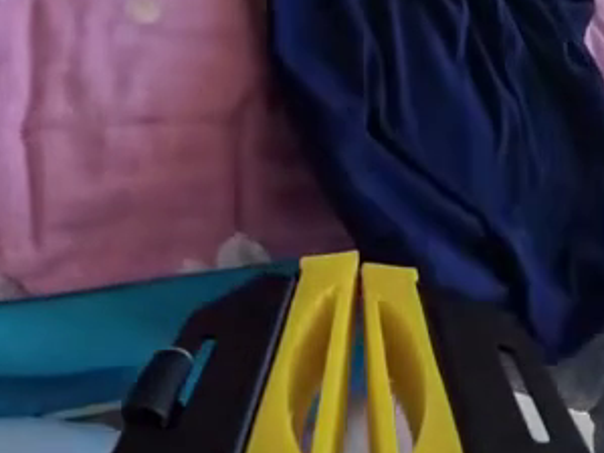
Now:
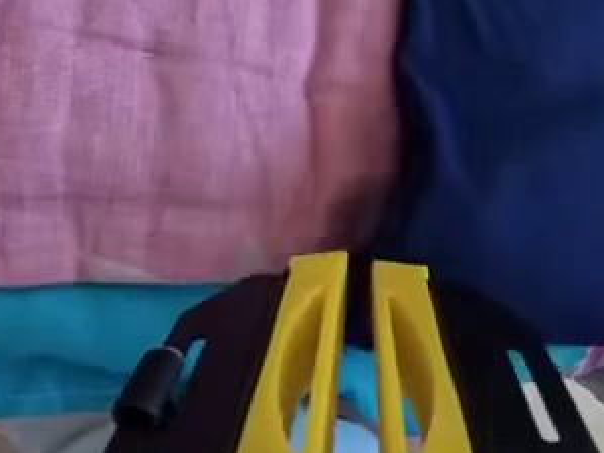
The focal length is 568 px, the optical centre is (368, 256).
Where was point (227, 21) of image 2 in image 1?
out of view
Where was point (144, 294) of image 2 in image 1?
out of view
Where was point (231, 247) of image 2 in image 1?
out of view
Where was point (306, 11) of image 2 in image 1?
[16, 67]
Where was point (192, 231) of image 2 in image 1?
out of view
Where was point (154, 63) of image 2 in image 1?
out of view
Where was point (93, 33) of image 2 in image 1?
out of view
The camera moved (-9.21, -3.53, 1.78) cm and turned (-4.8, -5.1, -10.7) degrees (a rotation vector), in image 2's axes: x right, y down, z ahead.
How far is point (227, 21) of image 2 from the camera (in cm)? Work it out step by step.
Match in image 1: out of view, so can't triangulate
Depth ≈ 18.0 cm
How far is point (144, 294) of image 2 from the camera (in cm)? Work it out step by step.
Match in image 1: out of view, so can't triangulate
Depth ≈ 17.9 cm
